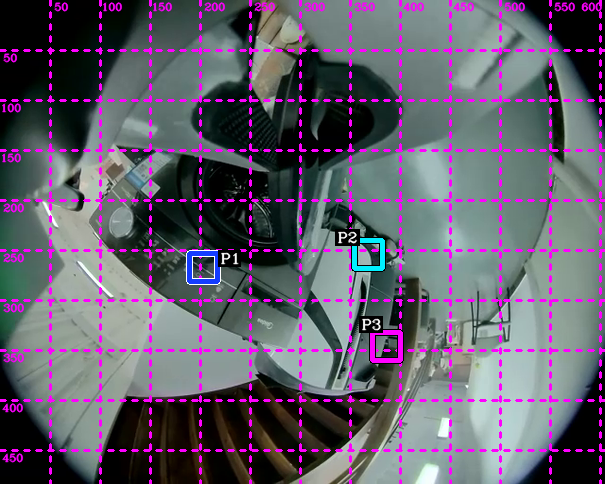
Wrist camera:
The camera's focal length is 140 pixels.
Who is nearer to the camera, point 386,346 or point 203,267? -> point 203,267
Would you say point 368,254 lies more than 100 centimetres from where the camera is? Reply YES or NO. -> NO
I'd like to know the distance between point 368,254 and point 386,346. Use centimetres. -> 121.6 centimetres
